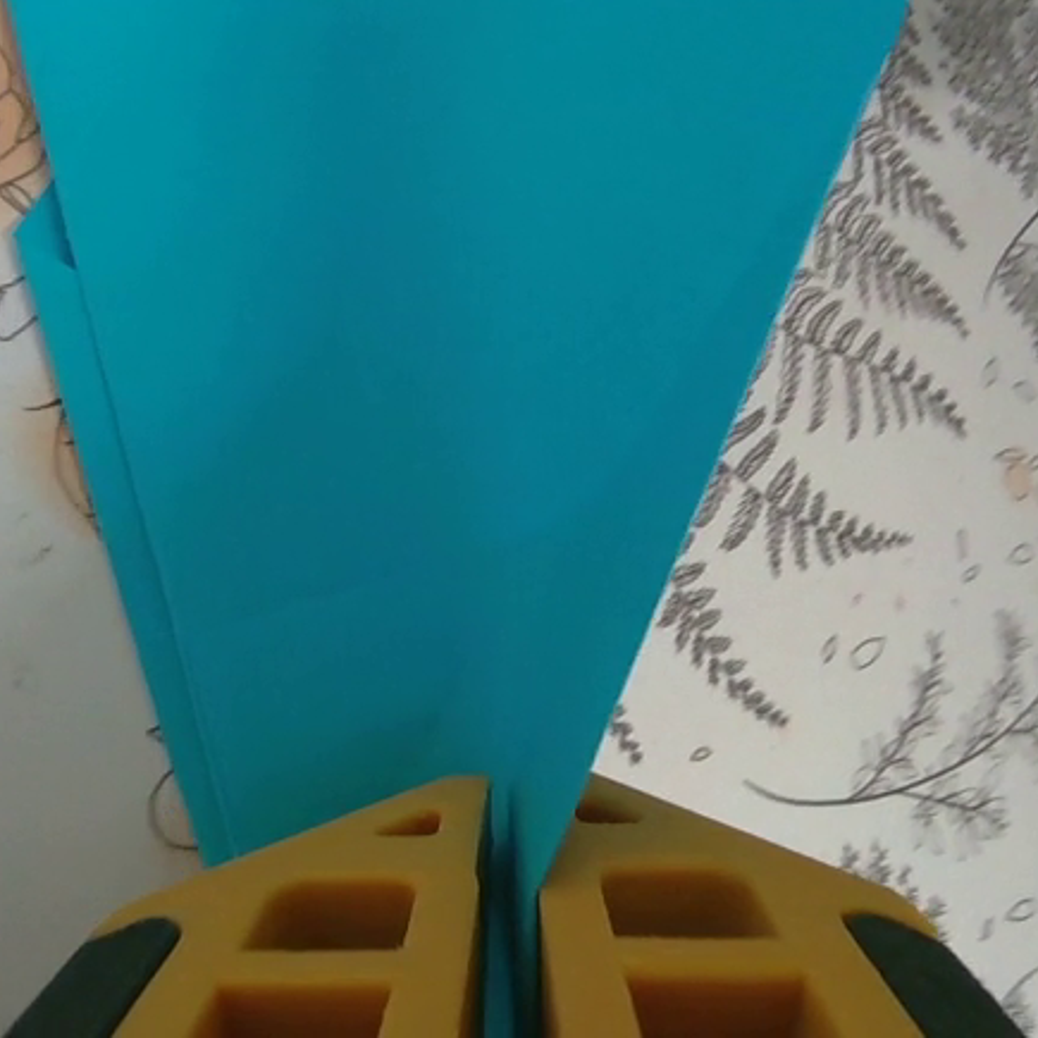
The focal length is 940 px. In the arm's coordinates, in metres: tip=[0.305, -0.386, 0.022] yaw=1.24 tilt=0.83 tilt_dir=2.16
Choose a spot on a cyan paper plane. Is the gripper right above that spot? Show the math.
Cyan paper plane: pixel (452, 323)
Where the gripper would land: (444, 798)
Error right in the image ≈ -0.003 m
Error up in the image ≈ 0.053 m
Image right, in the arm's axes = (cos(yaw), sin(yaw)) = (cos(1.24), sin(1.24)) = (0.325, 0.946)
Image up, in the arm's axes = (-sin(yaw), cos(yaw)) = (-0.946, 0.325)
Move = error right × image right + error up × image up = -0.003 × (0.325, 0.946) + 0.053 × (-0.946, 0.325) = (-0.051, 0.014) m
Target = tip + move = (0.305, -0.386) + (-0.051, 0.014) = (0.254, -0.372) m
Distance to move = √((-0.051)² + 0.014²) = 0.053 m
Lined up (within 0.02 m)? 0.053 ≥ 0.02, so no
